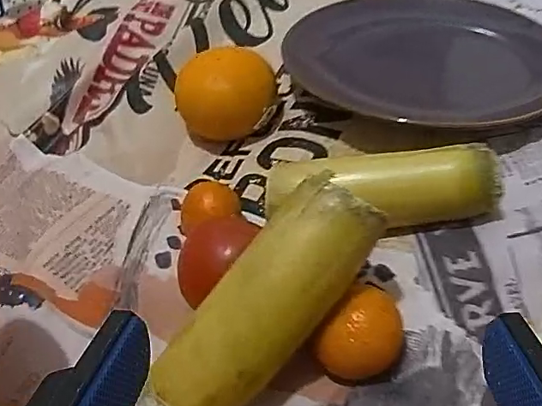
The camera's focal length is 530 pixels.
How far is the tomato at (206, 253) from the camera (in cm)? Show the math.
Physical size ≈ 4.0 cm
Edges: (179, 287), (237, 216)
Apparent size = sqrt((237 - 179)^2 + (287 - 216)^2) = 92 px
Depth = focal length * physical size / apparent size = 530 * 4.0 / 92 = 23.0 cm
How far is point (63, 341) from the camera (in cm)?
22.2
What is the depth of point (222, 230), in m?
0.22
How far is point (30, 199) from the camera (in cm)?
30.4
